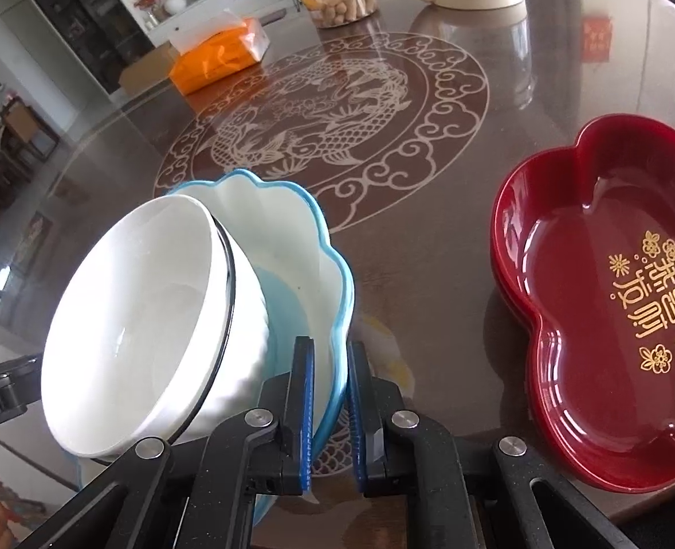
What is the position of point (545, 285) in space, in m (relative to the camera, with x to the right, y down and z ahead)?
(0.095, 0.006, 0.141)

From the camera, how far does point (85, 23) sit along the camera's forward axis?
1.962 metres

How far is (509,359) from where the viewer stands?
154 millimetres

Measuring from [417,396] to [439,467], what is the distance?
0.102m

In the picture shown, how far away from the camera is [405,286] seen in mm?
193

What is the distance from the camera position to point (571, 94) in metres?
0.219

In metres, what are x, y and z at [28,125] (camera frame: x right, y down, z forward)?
(-3.523, -1.657, 2.614)

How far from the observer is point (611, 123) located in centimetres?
13.1

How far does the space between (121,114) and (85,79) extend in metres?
3.879

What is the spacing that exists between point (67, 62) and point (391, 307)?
4660mm

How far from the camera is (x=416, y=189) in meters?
0.224

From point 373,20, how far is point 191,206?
430mm

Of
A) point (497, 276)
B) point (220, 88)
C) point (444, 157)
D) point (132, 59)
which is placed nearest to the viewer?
point (497, 276)

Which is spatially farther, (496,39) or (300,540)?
(496,39)

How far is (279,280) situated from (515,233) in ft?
0.342

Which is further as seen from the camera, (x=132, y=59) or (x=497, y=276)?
(x=132, y=59)

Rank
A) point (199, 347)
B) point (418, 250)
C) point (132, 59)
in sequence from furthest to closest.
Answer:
point (132, 59) → point (418, 250) → point (199, 347)

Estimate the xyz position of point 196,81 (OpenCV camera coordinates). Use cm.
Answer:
(-21.0, -28.9, 44.7)

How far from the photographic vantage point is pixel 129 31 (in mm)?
2156

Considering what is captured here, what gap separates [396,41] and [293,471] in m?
0.421

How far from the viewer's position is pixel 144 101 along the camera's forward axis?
56.0 cm

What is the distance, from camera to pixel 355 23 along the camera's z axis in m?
0.405

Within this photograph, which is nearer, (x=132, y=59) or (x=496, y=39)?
(x=496, y=39)
